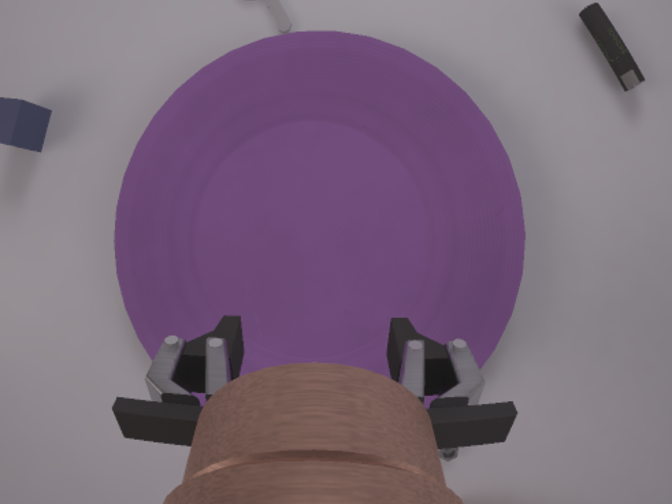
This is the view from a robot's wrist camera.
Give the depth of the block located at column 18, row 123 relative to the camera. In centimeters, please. 21.7
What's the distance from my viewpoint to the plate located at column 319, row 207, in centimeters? 21.5
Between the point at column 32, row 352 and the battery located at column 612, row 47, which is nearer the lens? battery located at column 612, row 47
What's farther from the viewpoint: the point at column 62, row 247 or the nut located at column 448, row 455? point at column 62, row 247
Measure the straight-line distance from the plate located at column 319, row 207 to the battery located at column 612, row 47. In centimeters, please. 18.0
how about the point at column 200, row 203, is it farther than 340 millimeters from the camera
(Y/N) N
